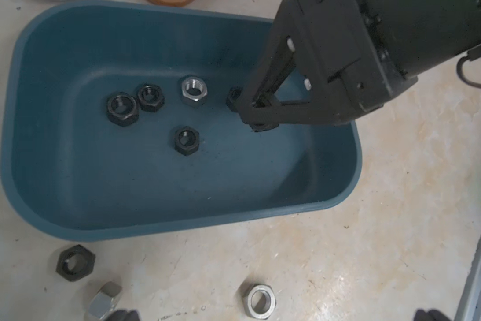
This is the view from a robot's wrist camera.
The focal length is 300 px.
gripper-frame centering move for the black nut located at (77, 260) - left 13.5 centimeters; down 7.3 centimeters
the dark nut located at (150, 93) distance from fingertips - 22.3 centimeters
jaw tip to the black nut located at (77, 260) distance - 17.9 centimeters
